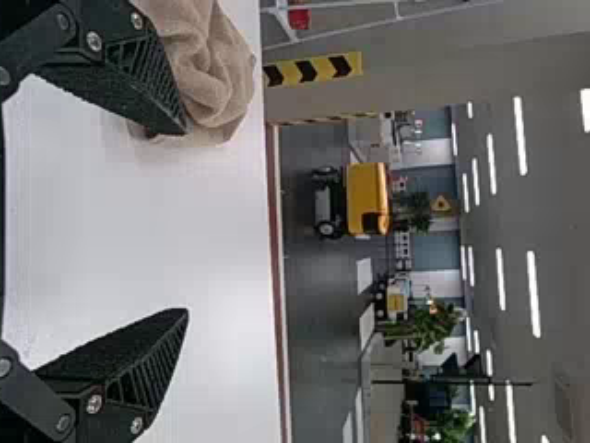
From where the camera sits, does pixel 325,119 lie nearer than pixel 561,126? (yes/no)
Yes

How much distance separates the camera from pixel 347,397, in centimeters?
It's roughly 511cm from the lens.

Can you estimate how far pixel 200,421 is from pixel 325,119, in centimeters?
Around 267cm.

